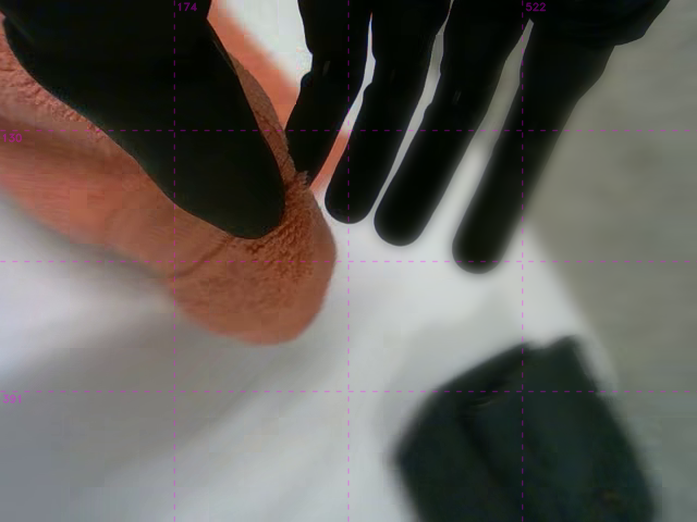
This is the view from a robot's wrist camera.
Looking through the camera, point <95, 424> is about 19 centimetres away.
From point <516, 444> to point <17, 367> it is 29 centimetres.
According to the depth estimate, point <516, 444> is 29 centimetres from the camera.
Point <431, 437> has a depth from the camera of 28 centimetres.
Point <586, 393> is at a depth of 37 centimetres.
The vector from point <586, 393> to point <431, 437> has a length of 17 centimetres.
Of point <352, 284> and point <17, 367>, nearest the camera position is point <17, 367>.
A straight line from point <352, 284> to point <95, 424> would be 19 centimetres long.
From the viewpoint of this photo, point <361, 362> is 30 centimetres away.
